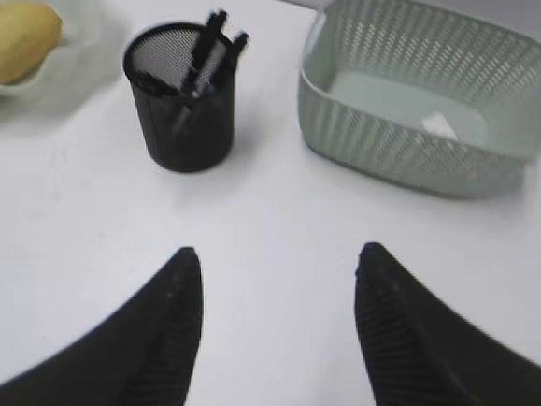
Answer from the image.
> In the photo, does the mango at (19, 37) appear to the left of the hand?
yes
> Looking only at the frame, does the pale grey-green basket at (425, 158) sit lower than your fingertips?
no
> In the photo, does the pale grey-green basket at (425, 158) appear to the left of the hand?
no
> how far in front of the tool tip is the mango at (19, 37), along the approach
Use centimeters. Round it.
approx. 31 cm
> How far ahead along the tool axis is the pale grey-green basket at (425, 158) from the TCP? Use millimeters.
approx. 216 mm
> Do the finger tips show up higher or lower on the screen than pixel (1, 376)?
higher
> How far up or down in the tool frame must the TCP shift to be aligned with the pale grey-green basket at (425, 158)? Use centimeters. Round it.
5 cm down
